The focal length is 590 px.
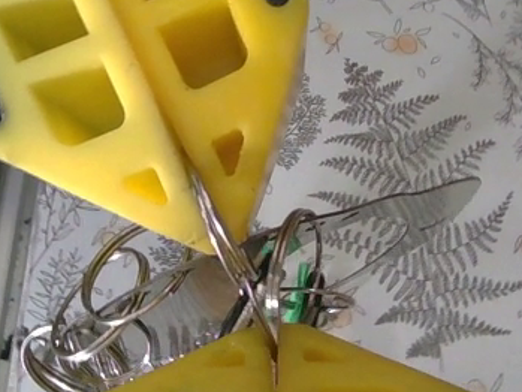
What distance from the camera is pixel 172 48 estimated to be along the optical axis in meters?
0.083

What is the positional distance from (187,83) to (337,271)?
204mm

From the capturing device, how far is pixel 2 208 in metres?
0.293

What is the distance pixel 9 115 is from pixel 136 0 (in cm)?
2.4

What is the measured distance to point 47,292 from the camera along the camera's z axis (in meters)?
0.275

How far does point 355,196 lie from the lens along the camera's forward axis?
0.293 m

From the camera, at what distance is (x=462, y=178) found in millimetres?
296

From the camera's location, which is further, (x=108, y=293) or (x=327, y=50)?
(x=327, y=50)

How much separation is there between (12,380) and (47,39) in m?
0.219

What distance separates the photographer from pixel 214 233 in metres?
0.086

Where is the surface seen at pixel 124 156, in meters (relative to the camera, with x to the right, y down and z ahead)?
(-0.019, -0.006, 0.082)

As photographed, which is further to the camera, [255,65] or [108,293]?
[108,293]

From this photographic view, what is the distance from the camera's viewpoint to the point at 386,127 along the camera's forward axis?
0.306 metres

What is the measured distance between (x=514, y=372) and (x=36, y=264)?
22.3 centimetres

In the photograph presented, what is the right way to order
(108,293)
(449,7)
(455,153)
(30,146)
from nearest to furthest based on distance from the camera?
(30,146) → (108,293) → (455,153) → (449,7)

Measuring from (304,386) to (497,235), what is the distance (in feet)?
0.790

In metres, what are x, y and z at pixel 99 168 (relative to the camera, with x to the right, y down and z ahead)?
(-0.023, -0.004, 0.082)

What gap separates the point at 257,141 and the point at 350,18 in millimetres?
267

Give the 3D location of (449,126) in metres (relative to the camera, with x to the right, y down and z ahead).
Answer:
(0.100, -0.037, 0.307)

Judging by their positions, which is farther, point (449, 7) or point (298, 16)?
point (449, 7)

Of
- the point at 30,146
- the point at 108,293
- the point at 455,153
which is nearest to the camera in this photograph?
the point at 30,146

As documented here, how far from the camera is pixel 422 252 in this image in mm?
285

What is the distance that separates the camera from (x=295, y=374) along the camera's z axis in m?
0.076
